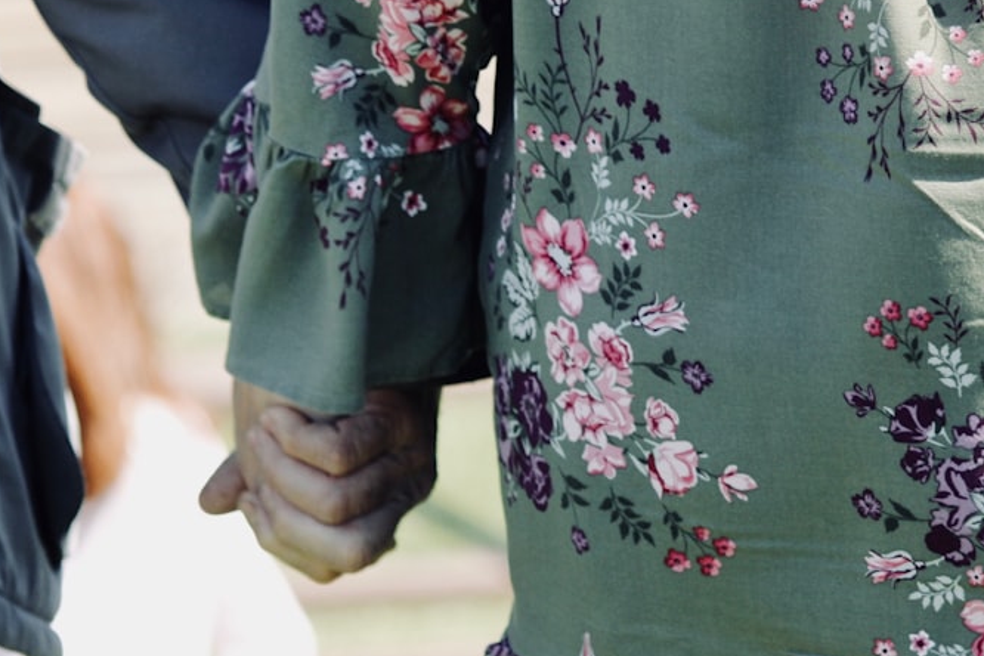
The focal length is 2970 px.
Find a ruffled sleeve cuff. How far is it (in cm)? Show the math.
Location: (337, 260)
Endpoints: (197, 180), (480, 340)
Size in pixels = sqrt((480 - 197)^2 + (340 - 180)^2) = 325 px
Real size: about 16.5 cm
Depth = focal length * real size / size in pixels = 2970 * 16.5 / 325 = 150.8 cm
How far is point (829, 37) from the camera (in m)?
1.294
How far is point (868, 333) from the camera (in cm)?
129.1
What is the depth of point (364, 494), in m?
1.561
